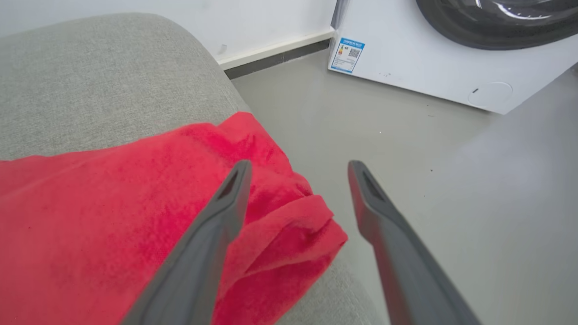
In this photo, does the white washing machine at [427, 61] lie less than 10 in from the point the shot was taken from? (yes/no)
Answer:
no
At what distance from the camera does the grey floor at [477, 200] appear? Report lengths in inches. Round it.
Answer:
23 in
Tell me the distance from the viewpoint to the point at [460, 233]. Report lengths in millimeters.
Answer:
545 mm
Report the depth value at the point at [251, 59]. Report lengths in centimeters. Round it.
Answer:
68 cm
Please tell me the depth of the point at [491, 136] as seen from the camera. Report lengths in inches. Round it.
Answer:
28 in
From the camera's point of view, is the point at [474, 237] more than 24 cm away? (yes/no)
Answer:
yes
